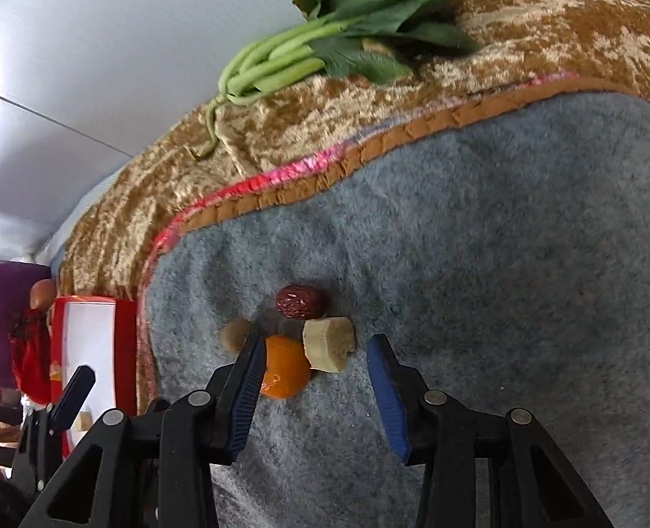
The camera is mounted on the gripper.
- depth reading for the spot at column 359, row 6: 4.6 inches
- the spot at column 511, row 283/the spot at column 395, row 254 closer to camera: The spot at column 511, row 283
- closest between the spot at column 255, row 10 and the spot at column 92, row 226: The spot at column 255, row 10
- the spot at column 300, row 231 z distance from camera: 6.3 inches
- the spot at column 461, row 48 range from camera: 5.4 inches
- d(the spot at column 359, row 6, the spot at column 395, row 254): 5.4 inches
